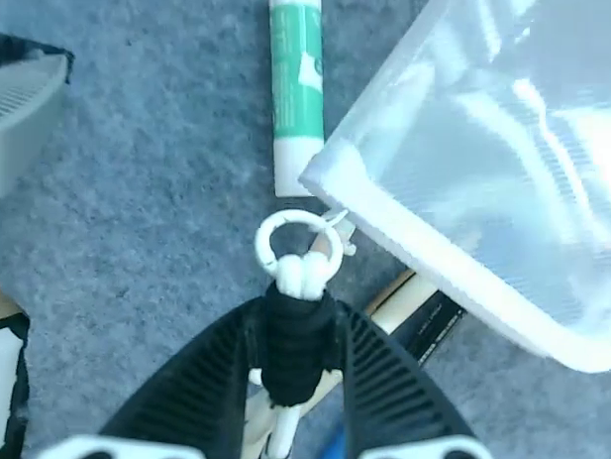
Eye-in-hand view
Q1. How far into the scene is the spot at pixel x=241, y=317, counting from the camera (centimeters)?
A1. 11.4

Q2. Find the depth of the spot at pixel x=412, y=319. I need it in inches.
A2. 7.3

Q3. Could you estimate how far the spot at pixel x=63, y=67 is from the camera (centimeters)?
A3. 16.3

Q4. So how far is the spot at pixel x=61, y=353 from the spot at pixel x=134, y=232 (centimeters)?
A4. 6.1

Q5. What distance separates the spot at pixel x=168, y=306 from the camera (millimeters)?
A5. 191

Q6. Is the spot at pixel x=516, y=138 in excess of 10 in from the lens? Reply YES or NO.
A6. NO

